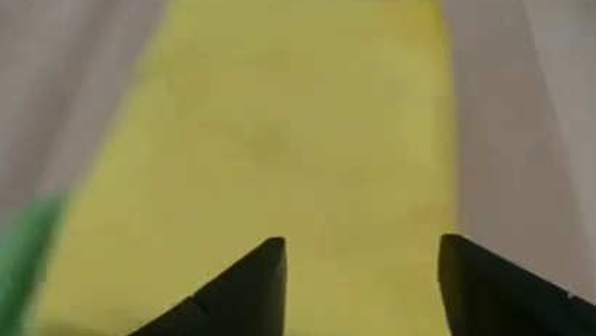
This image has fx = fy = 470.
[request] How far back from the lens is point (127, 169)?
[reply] 0.187 meters
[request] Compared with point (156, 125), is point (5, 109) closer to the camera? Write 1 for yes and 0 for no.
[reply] 0
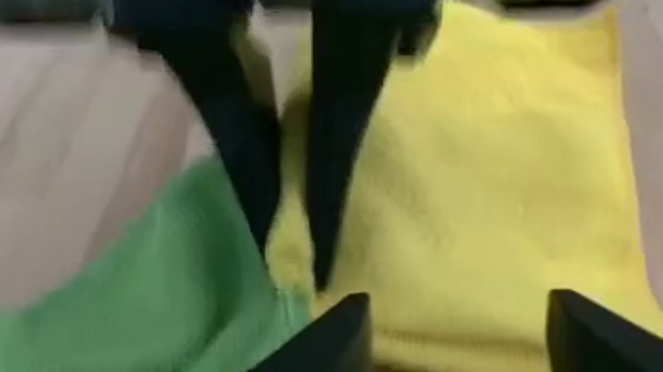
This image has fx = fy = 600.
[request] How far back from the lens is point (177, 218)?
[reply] 0.200 meters
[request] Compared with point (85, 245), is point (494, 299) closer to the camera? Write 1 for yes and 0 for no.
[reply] 1
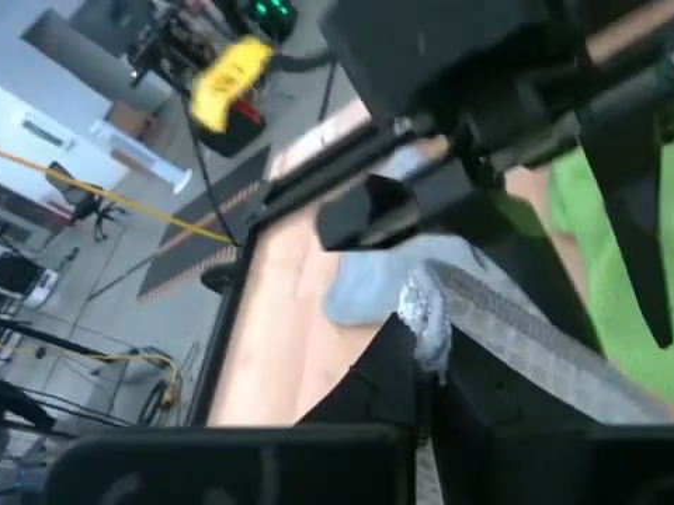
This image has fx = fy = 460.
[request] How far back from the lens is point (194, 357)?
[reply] 2.622 meters
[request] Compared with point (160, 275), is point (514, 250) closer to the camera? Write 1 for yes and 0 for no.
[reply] 1
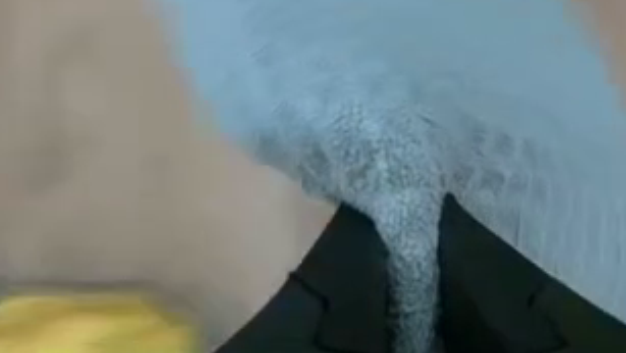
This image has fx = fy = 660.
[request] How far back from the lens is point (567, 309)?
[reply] 0.068 meters
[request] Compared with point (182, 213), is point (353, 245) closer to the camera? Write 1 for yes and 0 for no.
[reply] 1
